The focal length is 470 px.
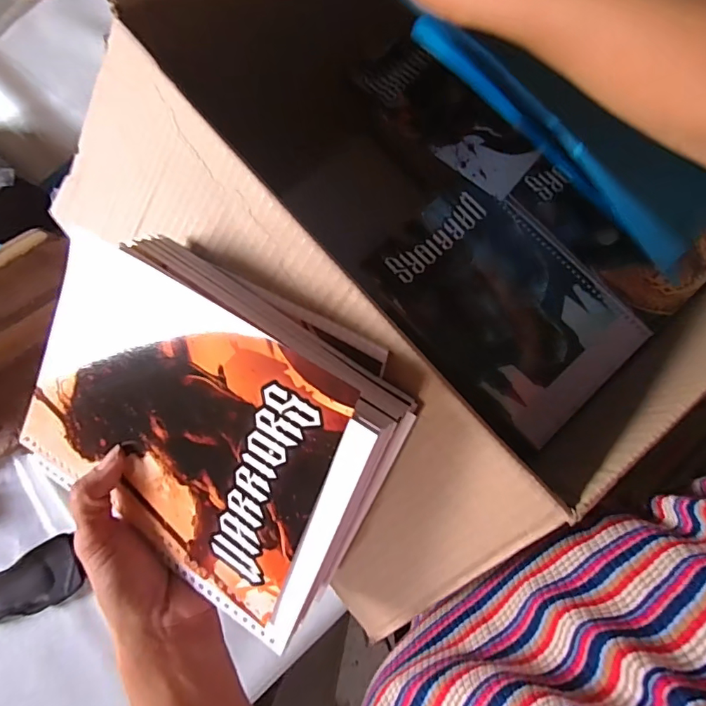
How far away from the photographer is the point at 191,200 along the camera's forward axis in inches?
12.47

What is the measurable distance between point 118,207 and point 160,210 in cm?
4.3

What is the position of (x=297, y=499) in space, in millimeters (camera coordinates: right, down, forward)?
(-25, 72, 247)

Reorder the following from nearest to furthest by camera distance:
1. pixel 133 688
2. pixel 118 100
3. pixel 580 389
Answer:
1. pixel 133 688
2. pixel 118 100
3. pixel 580 389

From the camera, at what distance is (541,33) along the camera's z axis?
0.772ft

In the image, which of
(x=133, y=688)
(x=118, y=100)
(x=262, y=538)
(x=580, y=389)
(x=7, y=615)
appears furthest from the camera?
(x=7, y=615)

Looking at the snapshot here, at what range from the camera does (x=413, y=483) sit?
0.27m

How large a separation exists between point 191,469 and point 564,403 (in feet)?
0.96

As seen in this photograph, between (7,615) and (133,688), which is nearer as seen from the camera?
(133,688)

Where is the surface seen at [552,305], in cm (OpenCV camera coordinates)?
(18.4, -4.4, 40.3)

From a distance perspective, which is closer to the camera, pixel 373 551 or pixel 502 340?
pixel 373 551

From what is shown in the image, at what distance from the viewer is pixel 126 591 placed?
0.943 feet

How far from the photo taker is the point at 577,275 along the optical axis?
15.87 inches

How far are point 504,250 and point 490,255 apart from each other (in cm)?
1.4

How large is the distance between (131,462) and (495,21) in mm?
337

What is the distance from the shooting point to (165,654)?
29.0cm

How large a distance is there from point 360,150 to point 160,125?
25.1 cm

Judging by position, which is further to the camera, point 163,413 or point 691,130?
point 163,413

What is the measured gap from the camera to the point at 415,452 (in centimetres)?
26.3

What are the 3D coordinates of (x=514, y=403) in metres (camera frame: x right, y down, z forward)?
(0.142, 0.043, 0.394)

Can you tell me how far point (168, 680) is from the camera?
29.1 centimetres

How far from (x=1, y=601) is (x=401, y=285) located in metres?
0.52

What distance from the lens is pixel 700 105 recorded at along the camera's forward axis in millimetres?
189
